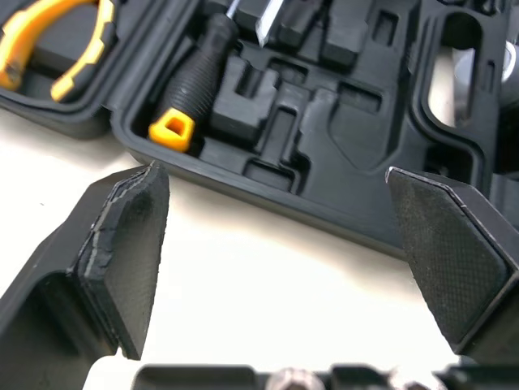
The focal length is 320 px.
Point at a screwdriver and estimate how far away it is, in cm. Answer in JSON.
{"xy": [186, 101], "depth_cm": 16.2}
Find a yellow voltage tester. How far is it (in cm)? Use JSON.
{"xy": [22, 30], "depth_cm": 16.9}
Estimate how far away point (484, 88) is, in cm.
18.7
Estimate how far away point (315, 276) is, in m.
0.154
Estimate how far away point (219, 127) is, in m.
0.165
